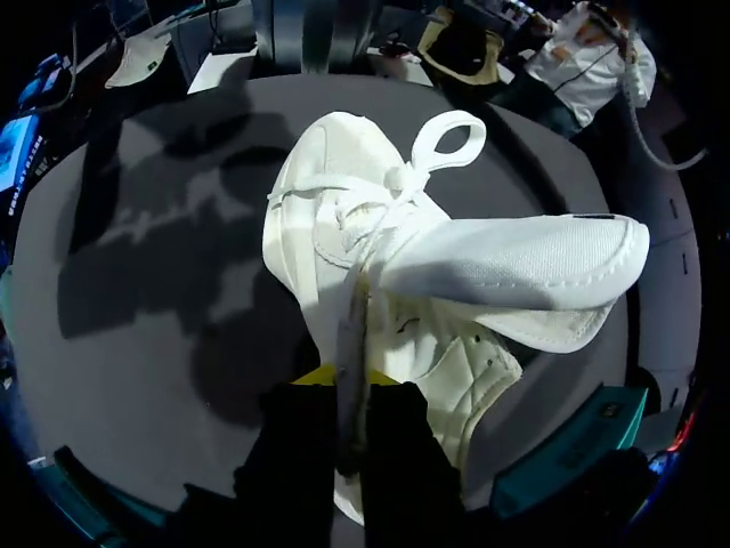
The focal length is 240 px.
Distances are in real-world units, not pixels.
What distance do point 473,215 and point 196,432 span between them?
1.277 ft

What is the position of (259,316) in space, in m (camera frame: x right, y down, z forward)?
(-0.084, 0.039, 0.198)

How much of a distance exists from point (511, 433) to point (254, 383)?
0.319m

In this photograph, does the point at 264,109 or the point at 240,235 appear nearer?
the point at 240,235

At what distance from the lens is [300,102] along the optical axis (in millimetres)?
252

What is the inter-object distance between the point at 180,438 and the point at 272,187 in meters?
0.283

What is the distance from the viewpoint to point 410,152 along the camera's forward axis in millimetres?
261

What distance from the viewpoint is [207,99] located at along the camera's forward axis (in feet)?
0.758

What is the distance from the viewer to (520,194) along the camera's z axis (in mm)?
289

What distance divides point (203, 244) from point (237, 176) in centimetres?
8.0

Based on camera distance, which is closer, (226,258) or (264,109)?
(226,258)

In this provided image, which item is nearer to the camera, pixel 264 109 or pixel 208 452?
pixel 208 452

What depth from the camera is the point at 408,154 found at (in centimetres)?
26.0

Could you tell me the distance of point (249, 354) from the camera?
189 mm

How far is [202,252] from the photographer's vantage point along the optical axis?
19.8cm

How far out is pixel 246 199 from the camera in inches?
8.50

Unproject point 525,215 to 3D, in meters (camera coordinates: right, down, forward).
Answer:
(0.247, -0.083, 0.282)
